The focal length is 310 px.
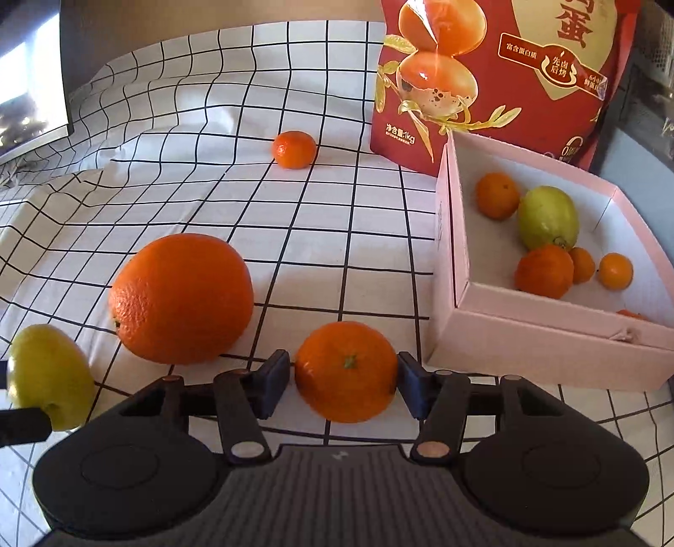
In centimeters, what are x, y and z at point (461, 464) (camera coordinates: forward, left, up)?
(5.1, -2.4, -3.6)

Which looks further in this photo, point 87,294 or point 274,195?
point 274,195

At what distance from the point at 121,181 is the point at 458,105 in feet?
1.28

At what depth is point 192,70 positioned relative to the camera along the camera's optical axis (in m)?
0.32

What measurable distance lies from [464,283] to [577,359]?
3.53 inches

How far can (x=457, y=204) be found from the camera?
0.17m

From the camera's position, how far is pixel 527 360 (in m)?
0.14

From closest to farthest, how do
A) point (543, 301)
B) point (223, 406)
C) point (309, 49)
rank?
point (223, 406) < point (543, 301) < point (309, 49)

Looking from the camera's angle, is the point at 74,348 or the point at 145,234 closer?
the point at 74,348

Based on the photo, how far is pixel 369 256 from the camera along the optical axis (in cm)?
22.6

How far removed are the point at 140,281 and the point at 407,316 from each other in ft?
0.49

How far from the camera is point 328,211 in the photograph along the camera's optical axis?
0.866 feet

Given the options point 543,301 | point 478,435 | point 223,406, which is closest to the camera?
point 223,406

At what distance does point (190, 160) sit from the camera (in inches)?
12.50

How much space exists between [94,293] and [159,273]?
136 millimetres

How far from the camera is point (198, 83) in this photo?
0.30 meters

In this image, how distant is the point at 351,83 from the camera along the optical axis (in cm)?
32.9

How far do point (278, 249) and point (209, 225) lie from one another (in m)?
0.07

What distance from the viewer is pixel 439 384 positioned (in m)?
0.09

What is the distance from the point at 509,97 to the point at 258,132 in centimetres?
26.2

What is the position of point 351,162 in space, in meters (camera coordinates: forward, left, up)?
(0.329, -0.013, 0.133)

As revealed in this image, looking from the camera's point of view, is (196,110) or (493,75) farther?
(196,110)

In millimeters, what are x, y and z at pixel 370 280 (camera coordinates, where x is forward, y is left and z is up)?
(210, -20, 2)
